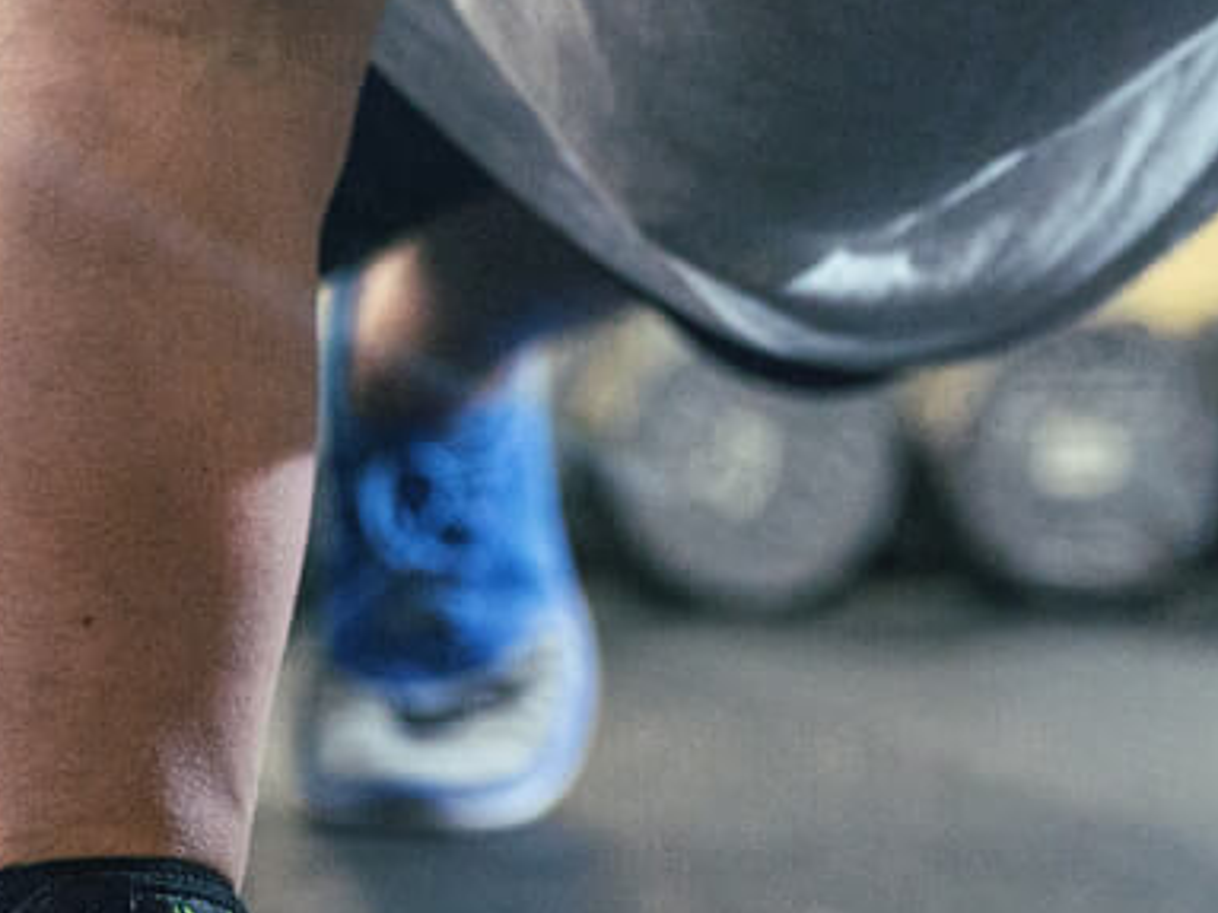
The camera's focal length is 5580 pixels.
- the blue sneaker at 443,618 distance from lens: 1.95 metres.
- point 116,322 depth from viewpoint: 1.21 metres.
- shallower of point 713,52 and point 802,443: Point 713,52.
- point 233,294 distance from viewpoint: 1.22 metres.
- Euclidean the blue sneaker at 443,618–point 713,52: 0.51 metres.
